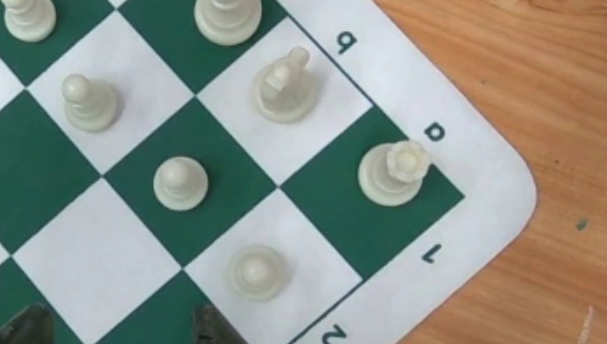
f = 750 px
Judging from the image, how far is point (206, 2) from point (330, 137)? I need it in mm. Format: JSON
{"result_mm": 53}
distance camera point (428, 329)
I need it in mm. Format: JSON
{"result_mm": 223}
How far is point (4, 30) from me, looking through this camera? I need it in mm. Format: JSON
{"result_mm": 226}
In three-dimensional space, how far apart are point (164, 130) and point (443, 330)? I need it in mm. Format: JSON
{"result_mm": 99}
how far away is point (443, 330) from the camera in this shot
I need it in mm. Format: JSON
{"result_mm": 223}
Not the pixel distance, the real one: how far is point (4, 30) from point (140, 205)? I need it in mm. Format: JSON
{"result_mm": 71}
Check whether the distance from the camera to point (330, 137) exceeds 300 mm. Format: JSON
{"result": false}
